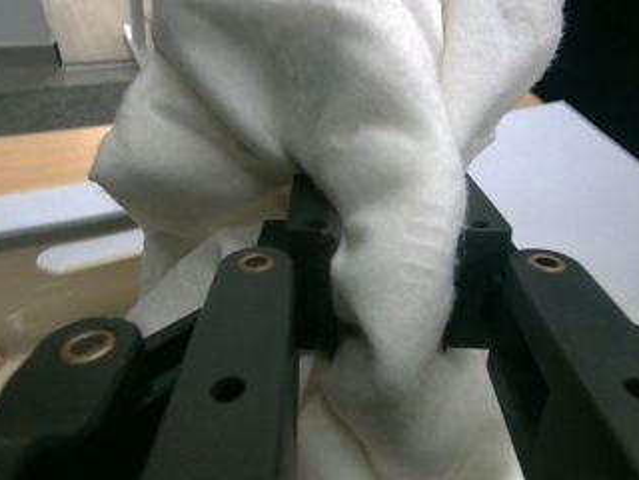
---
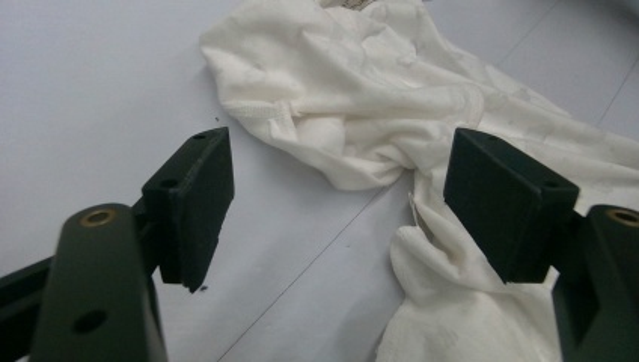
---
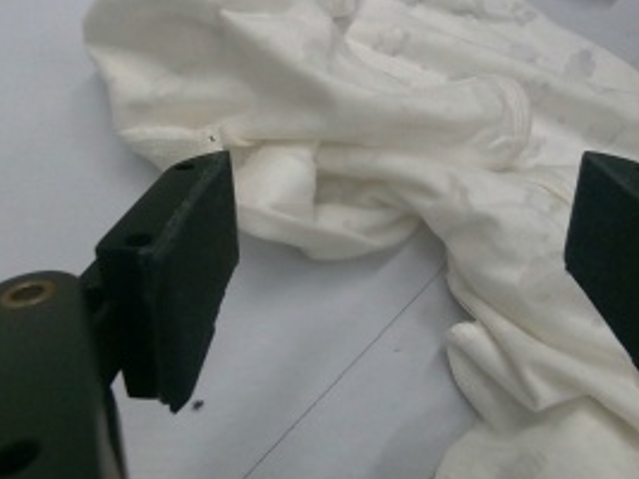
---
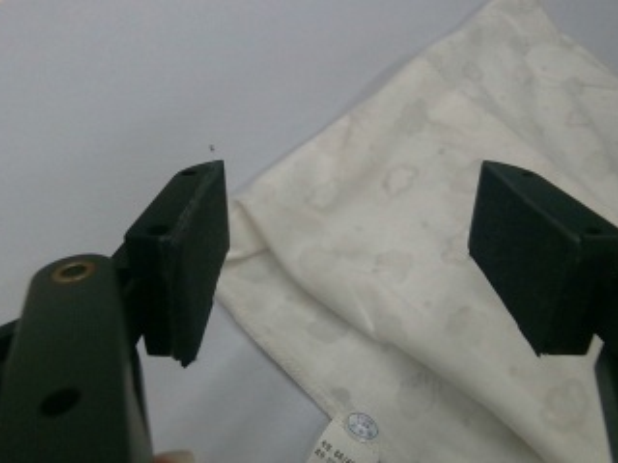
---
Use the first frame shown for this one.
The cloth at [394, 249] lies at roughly 80 millimetres from the camera.
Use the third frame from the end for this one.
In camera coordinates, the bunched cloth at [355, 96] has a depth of 201 millimetres.
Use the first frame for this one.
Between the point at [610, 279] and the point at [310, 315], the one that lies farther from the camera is the point at [610, 279].
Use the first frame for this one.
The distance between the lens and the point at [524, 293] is 71 millimetres.
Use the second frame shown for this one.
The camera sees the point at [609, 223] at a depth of 71 millimetres.
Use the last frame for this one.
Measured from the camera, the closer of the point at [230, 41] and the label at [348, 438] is the label at [348, 438].
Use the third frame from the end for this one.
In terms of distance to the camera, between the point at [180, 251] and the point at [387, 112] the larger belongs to the point at [387, 112].
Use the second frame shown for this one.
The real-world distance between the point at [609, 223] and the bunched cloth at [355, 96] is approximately 149 millimetres.
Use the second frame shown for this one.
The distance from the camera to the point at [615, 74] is 301 millimetres.
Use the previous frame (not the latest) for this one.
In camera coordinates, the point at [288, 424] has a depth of 171 millimetres.
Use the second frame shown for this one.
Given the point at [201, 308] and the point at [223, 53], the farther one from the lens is the point at [223, 53].
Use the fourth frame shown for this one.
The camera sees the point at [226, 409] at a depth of 157 millimetres.
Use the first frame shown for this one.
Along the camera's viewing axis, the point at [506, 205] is 476 millimetres out.
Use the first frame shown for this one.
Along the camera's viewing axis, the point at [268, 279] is 74 millimetres out.
